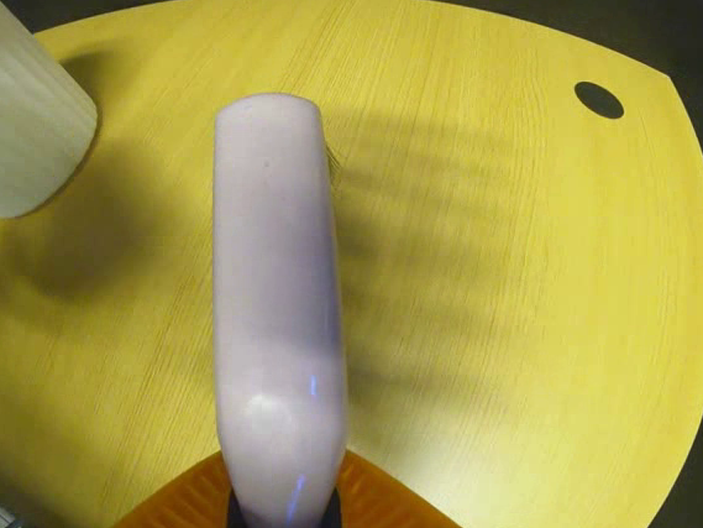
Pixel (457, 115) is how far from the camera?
Depth: 9.5 in.
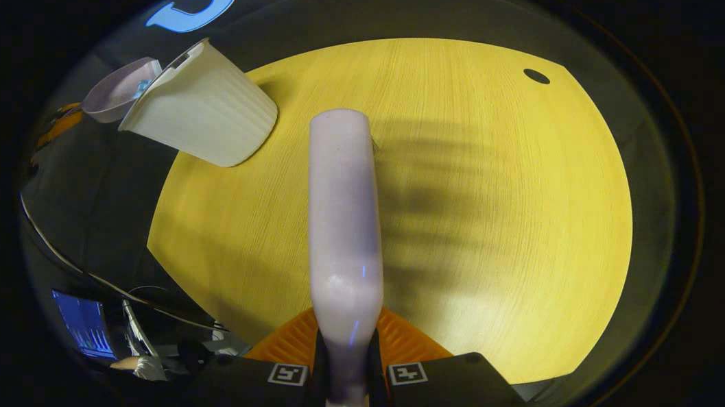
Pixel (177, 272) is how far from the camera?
Depth: 11.5 in.
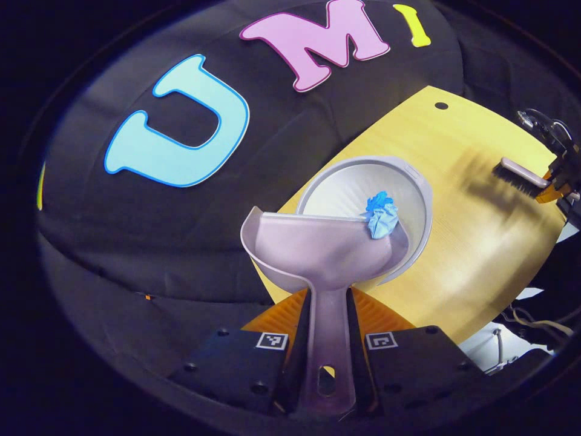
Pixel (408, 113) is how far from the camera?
Depth: 20.5 in.
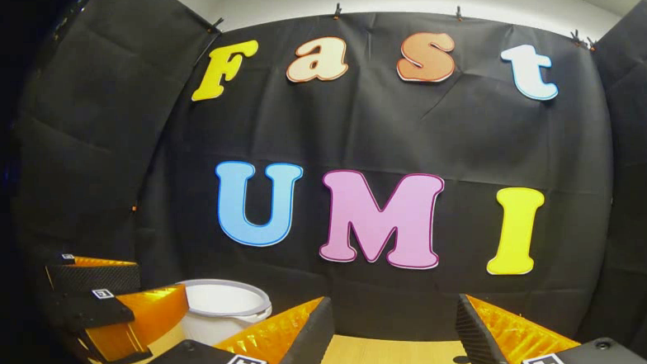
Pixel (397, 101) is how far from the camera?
Depth: 28.4 in.
